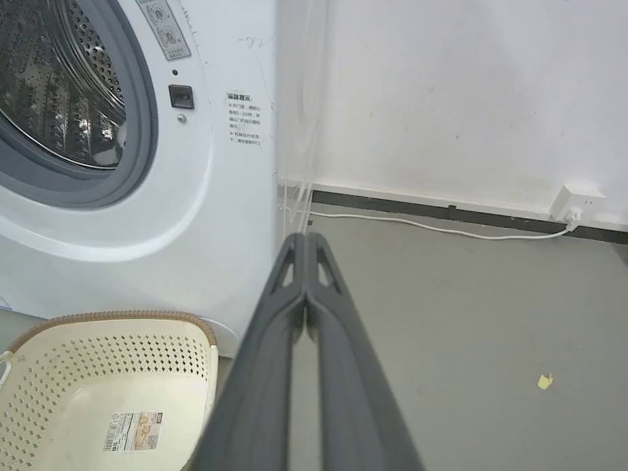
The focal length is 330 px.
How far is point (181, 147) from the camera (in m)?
0.360
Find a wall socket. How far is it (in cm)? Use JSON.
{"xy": [581, 198], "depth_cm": 82.8}
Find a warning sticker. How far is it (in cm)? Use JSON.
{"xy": [134, 427], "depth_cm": 51.2}
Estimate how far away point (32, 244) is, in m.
0.491
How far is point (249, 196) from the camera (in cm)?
35.8
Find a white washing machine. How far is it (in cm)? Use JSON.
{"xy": [95, 128], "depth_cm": 63.4}
